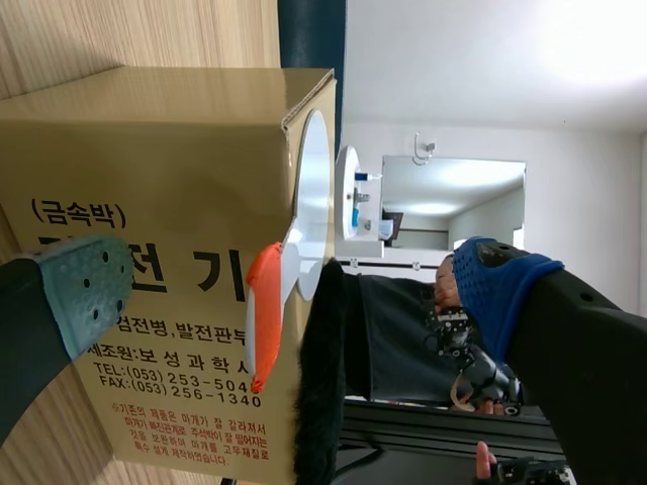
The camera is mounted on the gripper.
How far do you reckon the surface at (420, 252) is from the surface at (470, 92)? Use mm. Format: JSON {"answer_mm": 1050}
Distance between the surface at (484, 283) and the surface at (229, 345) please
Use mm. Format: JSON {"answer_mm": 94}
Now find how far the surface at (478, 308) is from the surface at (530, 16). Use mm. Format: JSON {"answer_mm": 1840}
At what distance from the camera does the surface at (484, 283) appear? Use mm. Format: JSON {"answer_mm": 95}
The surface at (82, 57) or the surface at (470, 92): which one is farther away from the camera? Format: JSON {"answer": "surface at (470, 92)"}
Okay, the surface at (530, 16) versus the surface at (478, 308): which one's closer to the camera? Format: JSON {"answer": "surface at (478, 308)"}
